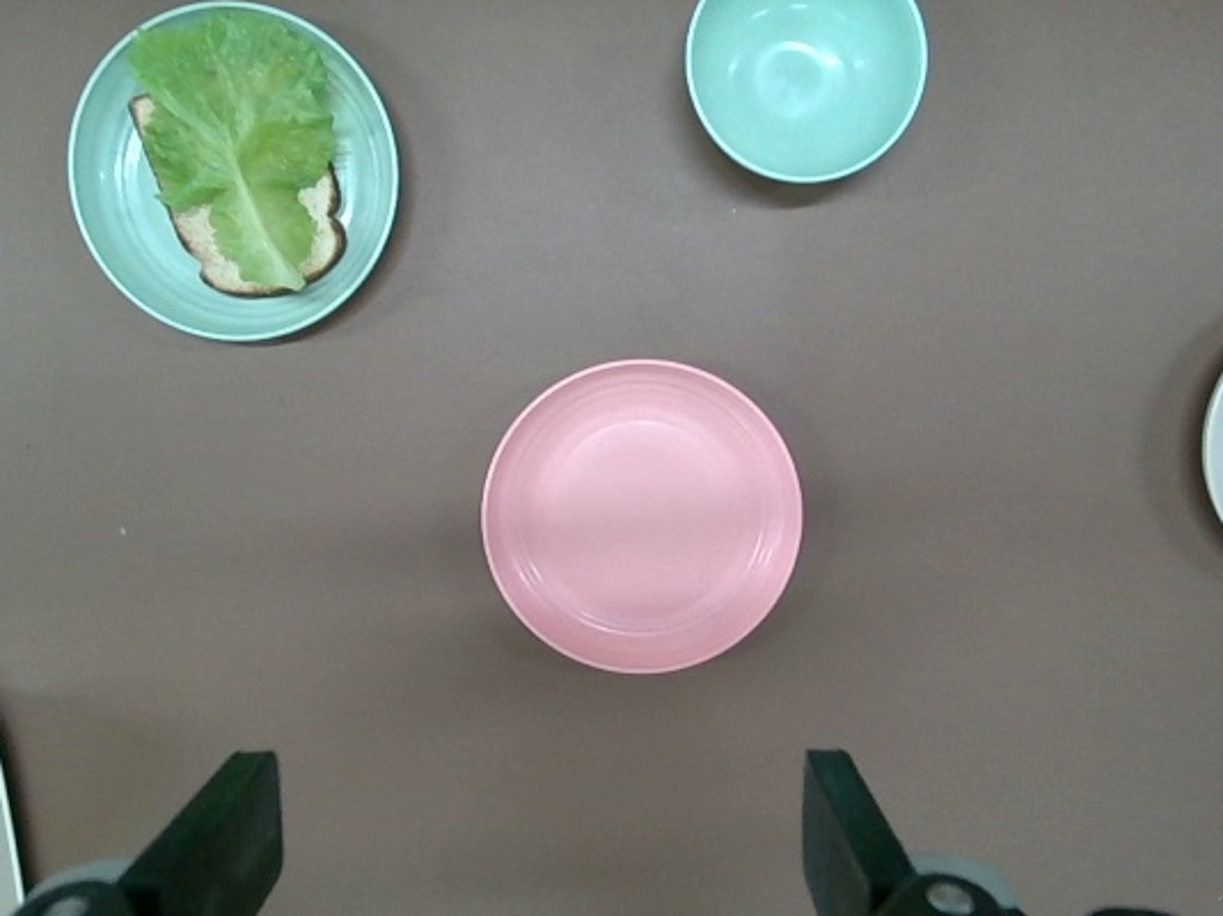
Quick check: width of the pink plate at pixel [642, 504], in cm? No need to be exact. Don't use digits.
Twenty centimetres.
depth of the pink plate at pixel [642, 504]
(in cm) No need to be exact. Don't use digits.
Fifty-seven centimetres.
